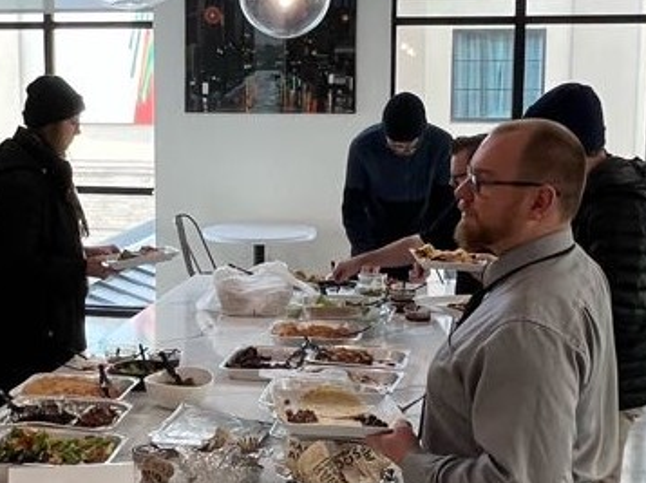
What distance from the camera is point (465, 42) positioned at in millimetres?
7254

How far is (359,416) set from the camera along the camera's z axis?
8.03 ft

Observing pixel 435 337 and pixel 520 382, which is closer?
pixel 520 382

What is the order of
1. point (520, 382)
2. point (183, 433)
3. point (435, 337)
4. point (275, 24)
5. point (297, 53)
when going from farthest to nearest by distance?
point (297, 53), point (275, 24), point (435, 337), point (183, 433), point (520, 382)

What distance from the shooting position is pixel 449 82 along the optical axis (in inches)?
288

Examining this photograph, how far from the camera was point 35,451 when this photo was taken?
7.08ft

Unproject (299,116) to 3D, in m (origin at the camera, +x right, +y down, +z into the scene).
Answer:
(-0.16, -0.83, 7.10)

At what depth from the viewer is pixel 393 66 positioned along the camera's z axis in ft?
23.2

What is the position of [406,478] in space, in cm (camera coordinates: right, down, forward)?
(14, 41, 190)

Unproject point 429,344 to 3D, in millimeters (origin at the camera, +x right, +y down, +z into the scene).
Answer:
(331, 324, 3427)

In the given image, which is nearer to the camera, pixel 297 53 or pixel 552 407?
pixel 552 407

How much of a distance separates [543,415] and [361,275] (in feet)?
8.49

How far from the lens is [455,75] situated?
7300 millimetres

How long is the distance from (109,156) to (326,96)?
6.22 ft

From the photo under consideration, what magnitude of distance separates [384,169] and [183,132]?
275 cm

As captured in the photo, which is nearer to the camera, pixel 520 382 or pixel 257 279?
pixel 520 382

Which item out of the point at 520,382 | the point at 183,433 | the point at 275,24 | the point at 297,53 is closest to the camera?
the point at 520,382

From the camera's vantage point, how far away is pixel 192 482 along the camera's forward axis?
212cm

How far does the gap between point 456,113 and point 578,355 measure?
565 cm

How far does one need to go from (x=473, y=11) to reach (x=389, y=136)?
2.84m

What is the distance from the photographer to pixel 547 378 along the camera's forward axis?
1.75 metres

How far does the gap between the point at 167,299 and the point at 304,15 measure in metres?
1.25

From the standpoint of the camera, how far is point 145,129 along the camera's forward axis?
26.2 ft
